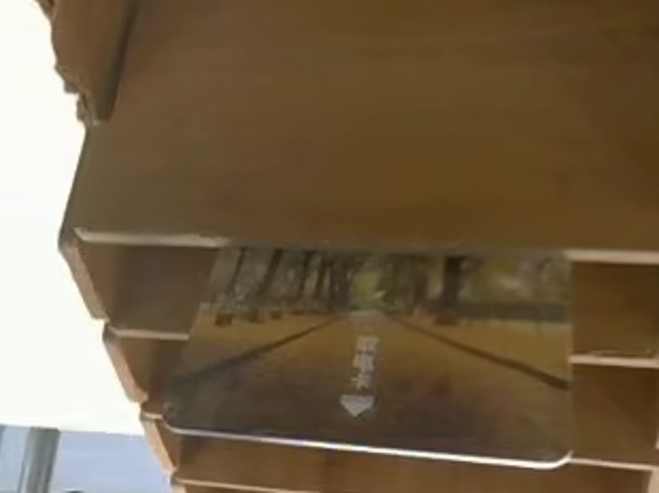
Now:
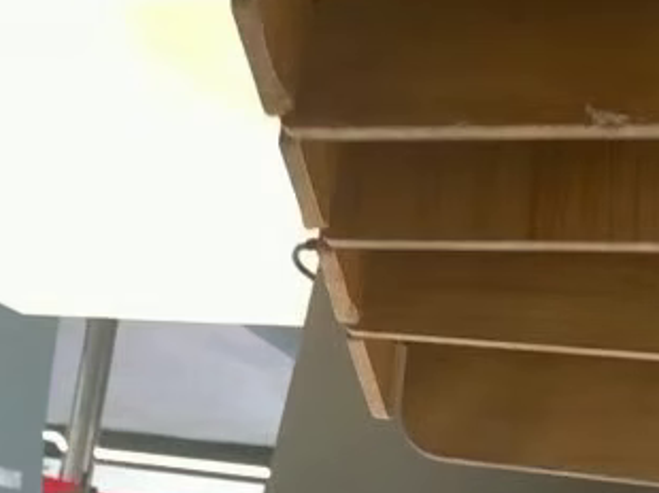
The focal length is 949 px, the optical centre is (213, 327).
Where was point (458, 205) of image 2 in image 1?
[275, 460]
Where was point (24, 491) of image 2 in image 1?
out of view
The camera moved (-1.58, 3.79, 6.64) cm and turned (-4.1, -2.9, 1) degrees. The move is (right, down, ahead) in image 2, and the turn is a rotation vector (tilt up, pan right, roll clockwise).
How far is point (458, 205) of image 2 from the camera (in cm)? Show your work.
Match in image 1: (275, 460)
Lens distortion: small
Without the rotation = (275, 460) rotated by (4.1, 2.9, -1) degrees = (325, 390)
Disparity in y = 390 − 205 = 185 px
Pixels from centre = 390 − 327 = 63 px
Depth = (focal length × move down − pixels from centre × move ahead) ÷ disparity = (949 × 3.79 − 63 × 6.64) ÷ 185 = (3596.71 − 418.32) ÷ 185 = 3178.39 ÷ 185 = 17.2 cm
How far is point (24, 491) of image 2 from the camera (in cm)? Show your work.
Match in image 1: out of view, so can't triangulate
Depth by eye ≈ 166.5 cm
